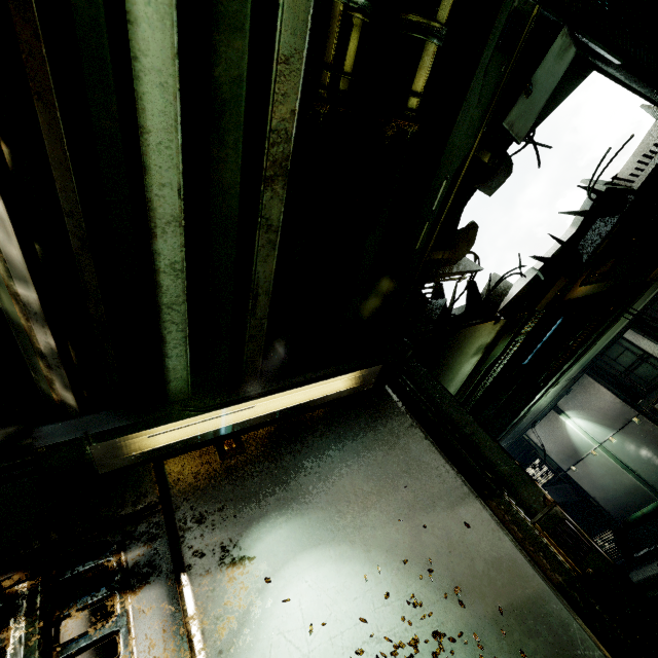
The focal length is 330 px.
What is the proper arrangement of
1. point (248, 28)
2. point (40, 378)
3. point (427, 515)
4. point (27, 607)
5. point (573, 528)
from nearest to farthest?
point (248, 28) → point (27, 607) → point (40, 378) → point (427, 515) → point (573, 528)

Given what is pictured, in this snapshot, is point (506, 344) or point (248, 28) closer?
point (248, 28)

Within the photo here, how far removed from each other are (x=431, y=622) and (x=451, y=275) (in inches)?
95.0

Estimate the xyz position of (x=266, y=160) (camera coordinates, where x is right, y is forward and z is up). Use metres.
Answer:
(-0.20, 1.08, 0.55)

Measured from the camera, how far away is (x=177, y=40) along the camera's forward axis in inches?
31.5

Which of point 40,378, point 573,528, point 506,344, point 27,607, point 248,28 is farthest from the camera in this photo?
point 506,344

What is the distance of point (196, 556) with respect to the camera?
1.44 metres

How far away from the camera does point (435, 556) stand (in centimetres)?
166

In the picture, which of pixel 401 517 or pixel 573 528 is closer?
pixel 401 517

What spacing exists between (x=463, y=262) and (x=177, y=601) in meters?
3.14

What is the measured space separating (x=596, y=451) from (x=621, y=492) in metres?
1.31

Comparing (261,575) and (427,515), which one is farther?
(427,515)

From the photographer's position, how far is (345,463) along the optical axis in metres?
1.95

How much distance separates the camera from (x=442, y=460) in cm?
212

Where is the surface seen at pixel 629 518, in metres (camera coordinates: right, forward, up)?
(9.10, 9.96, -5.74)

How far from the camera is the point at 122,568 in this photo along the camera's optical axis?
135 cm

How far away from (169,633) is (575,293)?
596 centimetres

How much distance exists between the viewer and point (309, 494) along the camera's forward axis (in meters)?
1.76

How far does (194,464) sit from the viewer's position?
1.74 m

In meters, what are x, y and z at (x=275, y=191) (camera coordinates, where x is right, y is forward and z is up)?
(-0.19, 1.16, 0.48)

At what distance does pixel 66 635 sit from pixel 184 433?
79 centimetres

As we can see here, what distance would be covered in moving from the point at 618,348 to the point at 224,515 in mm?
12504

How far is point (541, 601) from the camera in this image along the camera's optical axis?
1609mm
